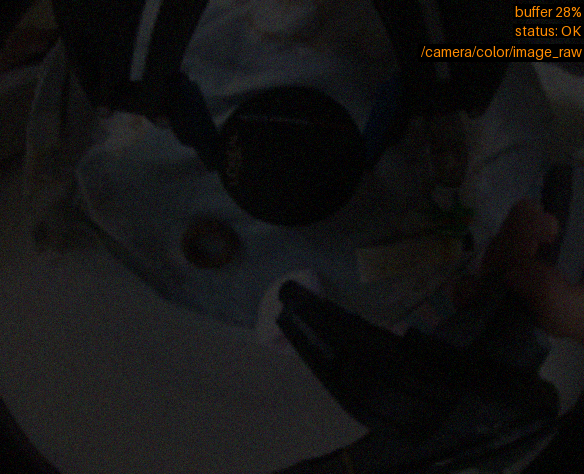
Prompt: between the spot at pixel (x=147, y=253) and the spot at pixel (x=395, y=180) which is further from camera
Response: The spot at pixel (x=147, y=253).

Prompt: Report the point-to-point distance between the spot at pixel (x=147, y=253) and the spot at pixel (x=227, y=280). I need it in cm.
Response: About 8.0 cm.

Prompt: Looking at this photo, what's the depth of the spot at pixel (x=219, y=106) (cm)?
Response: About 11.6 cm.

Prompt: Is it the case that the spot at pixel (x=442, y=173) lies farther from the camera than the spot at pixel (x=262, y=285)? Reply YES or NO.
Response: NO.

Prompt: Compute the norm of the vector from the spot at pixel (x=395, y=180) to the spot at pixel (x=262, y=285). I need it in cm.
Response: About 14.5 cm.

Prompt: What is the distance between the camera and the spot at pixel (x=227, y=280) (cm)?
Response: About 19.8 cm.

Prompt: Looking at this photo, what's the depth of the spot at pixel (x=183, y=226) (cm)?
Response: About 16.3 cm.

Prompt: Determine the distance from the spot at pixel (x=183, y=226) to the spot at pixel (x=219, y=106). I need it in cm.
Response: About 9.6 cm.

